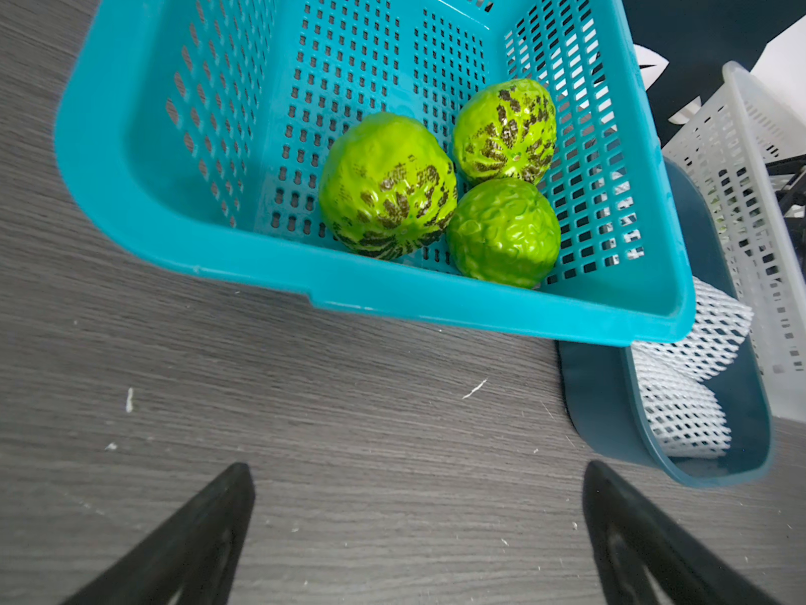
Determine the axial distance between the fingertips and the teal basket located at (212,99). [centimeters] About 9.2 centimeters along the axis.
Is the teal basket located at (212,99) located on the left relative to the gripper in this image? yes
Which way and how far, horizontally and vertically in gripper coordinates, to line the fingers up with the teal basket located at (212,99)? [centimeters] It's 8.0 centimeters to the left and 9.1 centimeters up.
